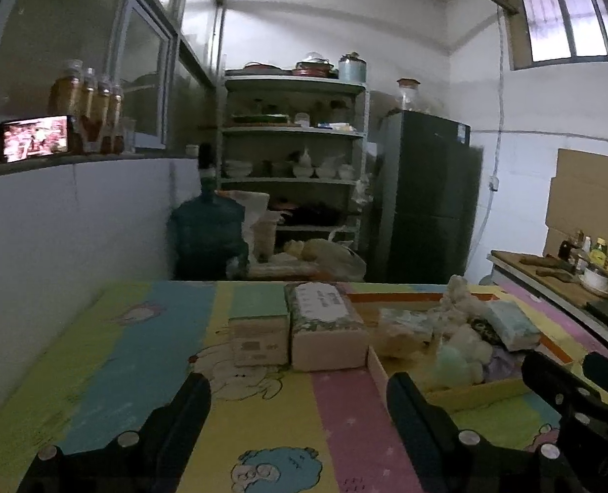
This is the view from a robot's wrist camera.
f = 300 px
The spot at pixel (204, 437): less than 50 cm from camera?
Yep.

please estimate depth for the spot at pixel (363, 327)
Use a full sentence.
The spot at pixel (363, 327) appears at a camera distance of 31.9 cm.

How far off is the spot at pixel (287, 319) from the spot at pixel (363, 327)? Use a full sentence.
The spot at pixel (363, 327) and the spot at pixel (287, 319) are 8.3 cm apart.

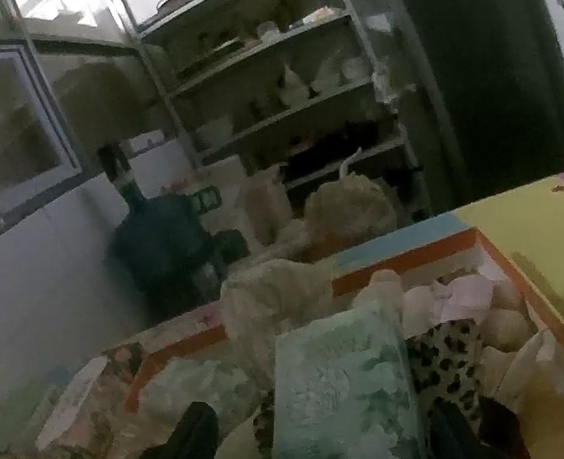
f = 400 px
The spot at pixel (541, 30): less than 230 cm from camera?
Yep.

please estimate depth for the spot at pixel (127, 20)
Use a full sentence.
The spot at pixel (127, 20) appears at a camera distance of 197.1 cm.

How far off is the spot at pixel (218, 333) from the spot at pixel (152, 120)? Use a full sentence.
The spot at pixel (152, 120) and the spot at pixel (218, 333) are 183.0 cm apart.

